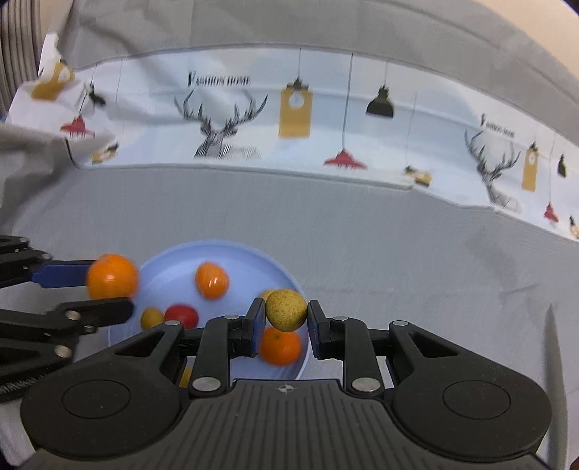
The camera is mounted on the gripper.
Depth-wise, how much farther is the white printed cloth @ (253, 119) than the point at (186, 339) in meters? Roughly 0.422 m
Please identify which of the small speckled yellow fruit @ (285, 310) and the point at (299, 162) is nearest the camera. The small speckled yellow fruit @ (285, 310)
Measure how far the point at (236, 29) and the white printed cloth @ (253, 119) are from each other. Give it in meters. Roughly 0.201 m
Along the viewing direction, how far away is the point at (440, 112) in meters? Roughly 0.452 m
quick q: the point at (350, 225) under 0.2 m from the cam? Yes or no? No
